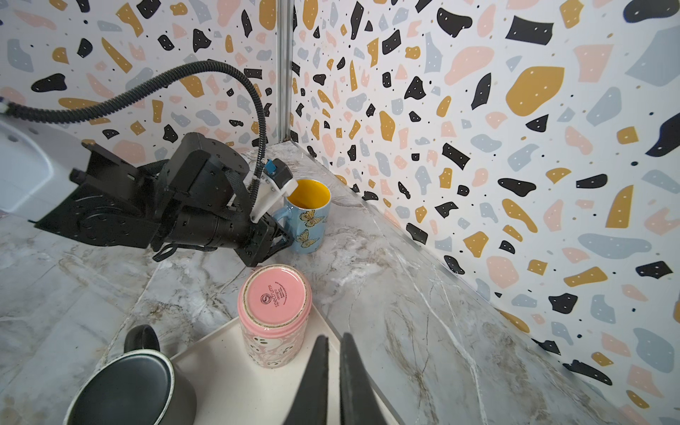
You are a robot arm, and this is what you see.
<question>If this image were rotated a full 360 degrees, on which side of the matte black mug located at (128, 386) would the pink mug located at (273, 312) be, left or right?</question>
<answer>right</answer>
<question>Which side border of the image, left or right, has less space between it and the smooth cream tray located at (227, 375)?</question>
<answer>left</answer>
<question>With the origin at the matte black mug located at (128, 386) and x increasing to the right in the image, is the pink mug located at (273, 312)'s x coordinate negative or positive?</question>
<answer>positive</answer>
